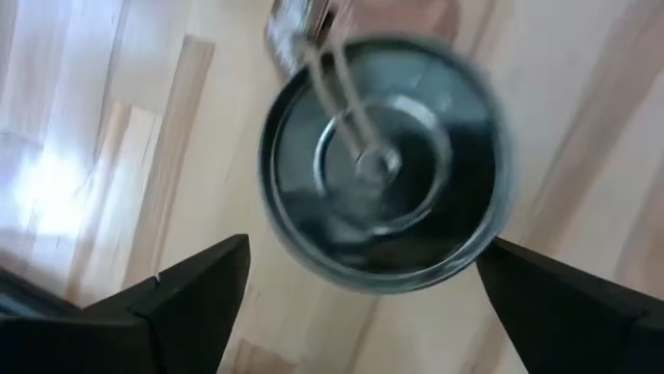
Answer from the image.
the surface at 111,164 distance to camera ... 22.0 centimeters
the surface at 181,21 distance to camera ... 20.0 centimeters
the surface at 211,209 distance to camera ... 20.7 centimeters
the surface at 95,248 distance to camera ... 22.9 centimeters
